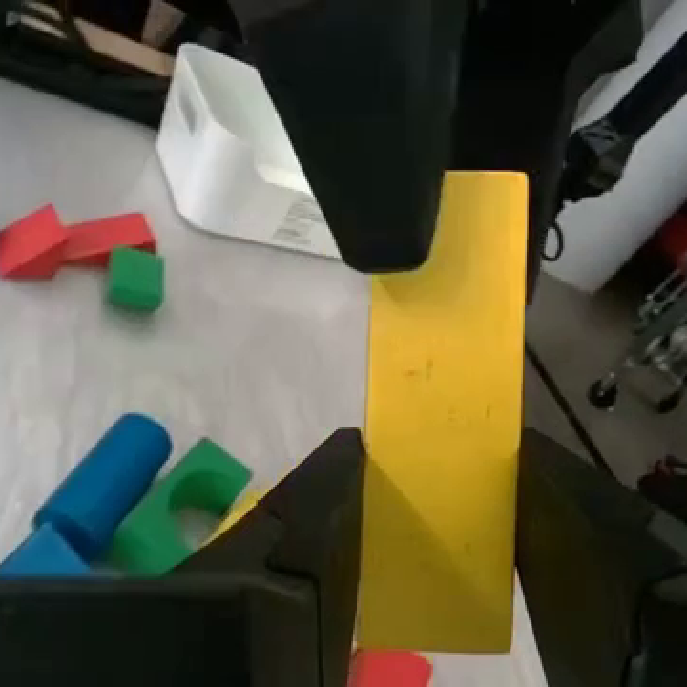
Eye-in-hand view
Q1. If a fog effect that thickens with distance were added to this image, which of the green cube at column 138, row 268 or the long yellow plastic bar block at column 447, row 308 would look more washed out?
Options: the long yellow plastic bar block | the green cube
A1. the green cube

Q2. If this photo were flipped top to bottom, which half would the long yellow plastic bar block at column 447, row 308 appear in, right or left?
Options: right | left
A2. right

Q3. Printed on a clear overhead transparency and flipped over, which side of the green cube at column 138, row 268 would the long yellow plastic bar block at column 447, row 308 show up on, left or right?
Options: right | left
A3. left

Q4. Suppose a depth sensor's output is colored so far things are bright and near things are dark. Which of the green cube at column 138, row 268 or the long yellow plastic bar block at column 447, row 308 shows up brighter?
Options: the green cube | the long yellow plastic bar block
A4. the green cube

